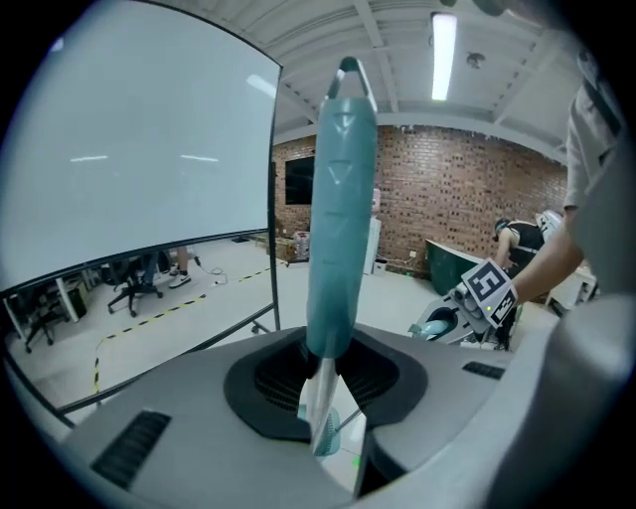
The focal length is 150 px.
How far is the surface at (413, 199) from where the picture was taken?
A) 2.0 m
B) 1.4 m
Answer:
A)
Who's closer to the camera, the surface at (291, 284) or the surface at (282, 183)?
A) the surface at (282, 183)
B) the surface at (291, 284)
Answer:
B)
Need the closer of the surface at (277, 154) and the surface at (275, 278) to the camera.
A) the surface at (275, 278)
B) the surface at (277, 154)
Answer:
A)
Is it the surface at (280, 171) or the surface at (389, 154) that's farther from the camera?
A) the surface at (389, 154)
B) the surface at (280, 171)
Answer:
B)
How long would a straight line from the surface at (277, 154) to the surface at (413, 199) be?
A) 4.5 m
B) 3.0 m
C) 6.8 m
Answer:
B)
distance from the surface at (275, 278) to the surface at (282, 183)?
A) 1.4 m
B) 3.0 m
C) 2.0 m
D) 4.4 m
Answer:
B)
